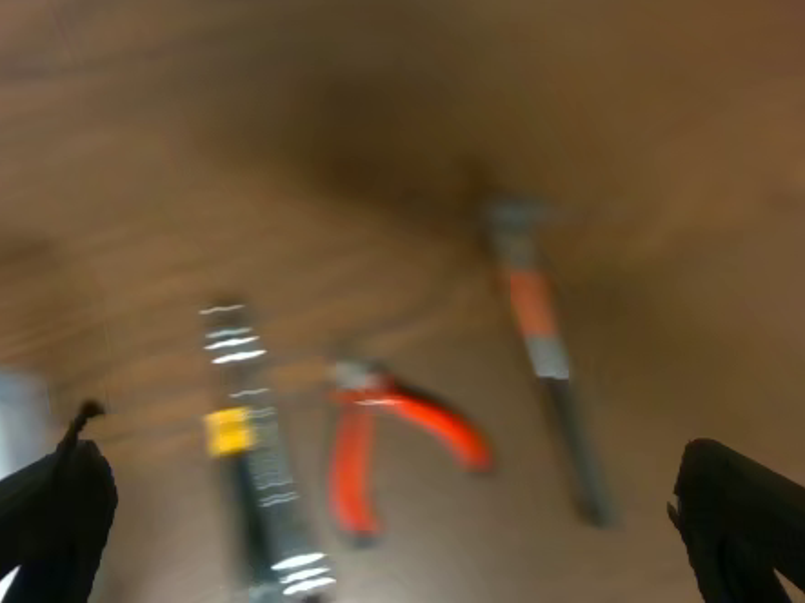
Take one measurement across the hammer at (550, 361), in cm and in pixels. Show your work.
Real span ≈ 18.5 cm
Opposite edges: (510, 198), (590, 521)
Span in the image = √((590 - 510)² + (521 - 198)²) = 333 px
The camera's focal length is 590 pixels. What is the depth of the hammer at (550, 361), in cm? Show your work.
Distance = focal length · real span / span in the image = 590 · 18.5 / 333 = 32.8 cm
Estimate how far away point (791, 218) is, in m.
0.356
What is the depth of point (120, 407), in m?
0.319
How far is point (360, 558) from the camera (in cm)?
30.8
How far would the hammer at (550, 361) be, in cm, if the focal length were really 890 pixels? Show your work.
Distance = focal length · real span / span in the image = 890 · 18.5 / 333 = 49.4 cm
